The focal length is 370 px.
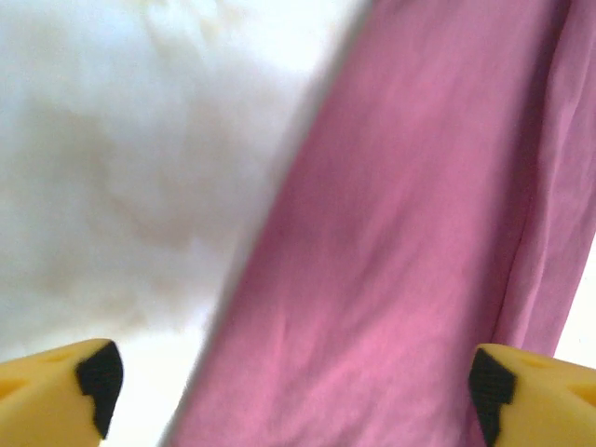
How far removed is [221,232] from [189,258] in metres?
0.014

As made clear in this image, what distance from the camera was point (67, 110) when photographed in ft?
0.370

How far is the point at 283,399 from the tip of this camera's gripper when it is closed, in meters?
0.062

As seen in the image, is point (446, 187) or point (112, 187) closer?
point (112, 187)

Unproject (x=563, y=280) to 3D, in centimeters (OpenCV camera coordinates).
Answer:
(15.6, 3.1, 20.8)

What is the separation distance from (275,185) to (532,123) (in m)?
0.151

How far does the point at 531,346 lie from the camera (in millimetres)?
199

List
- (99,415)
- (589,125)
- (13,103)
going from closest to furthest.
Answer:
(99,415), (13,103), (589,125)

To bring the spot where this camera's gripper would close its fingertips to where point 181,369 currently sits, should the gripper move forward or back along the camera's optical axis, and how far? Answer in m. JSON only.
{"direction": "forward", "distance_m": 0.036}

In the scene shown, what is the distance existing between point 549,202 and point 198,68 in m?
0.193

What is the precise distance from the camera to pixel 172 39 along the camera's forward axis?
0.124 metres

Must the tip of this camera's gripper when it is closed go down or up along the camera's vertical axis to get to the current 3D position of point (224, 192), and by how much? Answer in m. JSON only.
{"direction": "up", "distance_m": 0.047}

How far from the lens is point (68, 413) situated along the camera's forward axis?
0.074 meters

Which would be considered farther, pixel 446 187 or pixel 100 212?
pixel 446 187

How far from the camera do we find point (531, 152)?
19.4 centimetres

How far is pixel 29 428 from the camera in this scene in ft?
0.210

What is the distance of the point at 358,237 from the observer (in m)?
0.155

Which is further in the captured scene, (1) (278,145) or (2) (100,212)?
(1) (278,145)

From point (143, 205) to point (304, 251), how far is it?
62 millimetres

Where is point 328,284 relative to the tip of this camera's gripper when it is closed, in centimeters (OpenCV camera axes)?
(1.4, -1.1, 5.7)

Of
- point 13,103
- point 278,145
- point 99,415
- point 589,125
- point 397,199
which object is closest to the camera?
point 99,415

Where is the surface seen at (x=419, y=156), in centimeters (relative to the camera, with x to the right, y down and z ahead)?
(5.8, -3.2, 16.6)

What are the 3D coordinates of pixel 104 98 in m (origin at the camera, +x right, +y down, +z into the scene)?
(-0.060, -0.041, 0.116)

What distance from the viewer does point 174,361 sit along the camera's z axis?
12.8cm

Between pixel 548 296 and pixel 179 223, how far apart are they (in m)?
0.202

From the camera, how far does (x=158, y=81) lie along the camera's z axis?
0.122m

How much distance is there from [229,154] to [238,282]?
47mm
